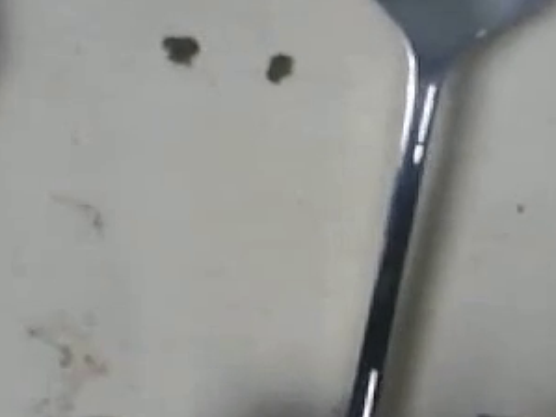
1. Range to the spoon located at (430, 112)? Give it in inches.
Roughly 4.9 in from the viewpoint.
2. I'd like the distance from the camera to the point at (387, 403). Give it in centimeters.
Looks like 13.4 cm.
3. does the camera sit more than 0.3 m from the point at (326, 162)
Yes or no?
no
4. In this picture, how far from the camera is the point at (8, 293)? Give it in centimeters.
It's about 13.5 cm away.
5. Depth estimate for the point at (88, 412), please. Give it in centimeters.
Maybe 13.9 cm.
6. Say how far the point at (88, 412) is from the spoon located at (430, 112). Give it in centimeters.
Just about 6.7 cm.
